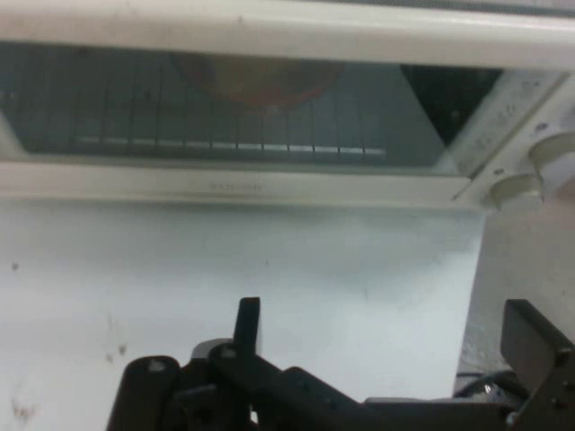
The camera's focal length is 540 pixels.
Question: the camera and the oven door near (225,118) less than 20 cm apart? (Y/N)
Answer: N.

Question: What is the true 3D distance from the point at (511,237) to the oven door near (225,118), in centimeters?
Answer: 92 cm.

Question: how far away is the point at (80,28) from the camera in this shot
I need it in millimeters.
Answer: 220 mm.

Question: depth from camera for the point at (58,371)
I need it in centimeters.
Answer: 44 cm.

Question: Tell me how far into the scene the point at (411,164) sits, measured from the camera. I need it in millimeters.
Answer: 452 mm.

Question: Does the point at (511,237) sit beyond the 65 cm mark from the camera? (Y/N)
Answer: Y.

